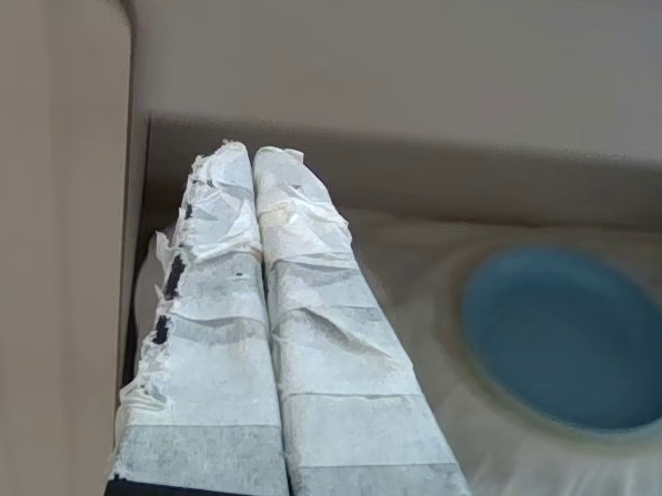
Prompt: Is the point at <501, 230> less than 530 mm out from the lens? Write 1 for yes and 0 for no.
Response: 0

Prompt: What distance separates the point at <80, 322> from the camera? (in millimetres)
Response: 371 mm

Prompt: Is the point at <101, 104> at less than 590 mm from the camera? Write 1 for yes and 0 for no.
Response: 1

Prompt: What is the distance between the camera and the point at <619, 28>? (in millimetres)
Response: 297 mm

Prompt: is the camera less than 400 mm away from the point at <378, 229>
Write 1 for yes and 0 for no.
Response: 0

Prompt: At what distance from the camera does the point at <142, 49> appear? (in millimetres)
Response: 279 mm

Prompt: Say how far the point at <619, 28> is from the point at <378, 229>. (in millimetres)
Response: 513 mm

